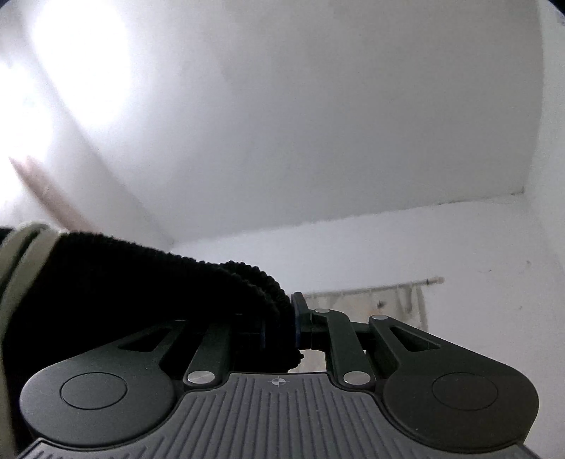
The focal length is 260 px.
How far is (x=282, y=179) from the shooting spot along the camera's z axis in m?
1.549

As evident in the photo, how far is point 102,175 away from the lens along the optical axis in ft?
5.956

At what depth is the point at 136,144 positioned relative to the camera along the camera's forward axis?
156.8 cm

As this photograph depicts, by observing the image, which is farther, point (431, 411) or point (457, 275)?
point (457, 275)

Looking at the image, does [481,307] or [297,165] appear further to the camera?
[297,165]

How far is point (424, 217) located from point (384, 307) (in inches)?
25.27

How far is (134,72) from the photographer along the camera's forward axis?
1.170m

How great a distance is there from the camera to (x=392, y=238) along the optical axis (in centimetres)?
145.2

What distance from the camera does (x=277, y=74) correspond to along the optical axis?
1.080 m

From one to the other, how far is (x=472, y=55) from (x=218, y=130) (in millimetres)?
1376

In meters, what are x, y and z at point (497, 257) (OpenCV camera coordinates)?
(1.182, 0.132, 1.079)

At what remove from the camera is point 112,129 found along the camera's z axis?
1.505 m

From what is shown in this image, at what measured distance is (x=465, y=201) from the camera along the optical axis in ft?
4.383

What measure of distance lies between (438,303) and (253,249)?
48.39 inches

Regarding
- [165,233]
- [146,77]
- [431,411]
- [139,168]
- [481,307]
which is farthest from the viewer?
[165,233]

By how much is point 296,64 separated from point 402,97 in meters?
0.511

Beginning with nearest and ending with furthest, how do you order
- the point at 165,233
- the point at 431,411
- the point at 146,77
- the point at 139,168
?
the point at 431,411
the point at 146,77
the point at 139,168
the point at 165,233

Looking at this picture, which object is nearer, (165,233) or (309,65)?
(309,65)

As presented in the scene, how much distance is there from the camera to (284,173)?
4.955 ft

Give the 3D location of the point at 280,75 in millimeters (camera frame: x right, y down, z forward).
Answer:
(6, -734, 1082)

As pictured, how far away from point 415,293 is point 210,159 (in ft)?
4.561

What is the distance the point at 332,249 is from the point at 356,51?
3.621 feet

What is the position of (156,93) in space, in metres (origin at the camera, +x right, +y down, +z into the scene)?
(-0.709, -0.807, 1.262)
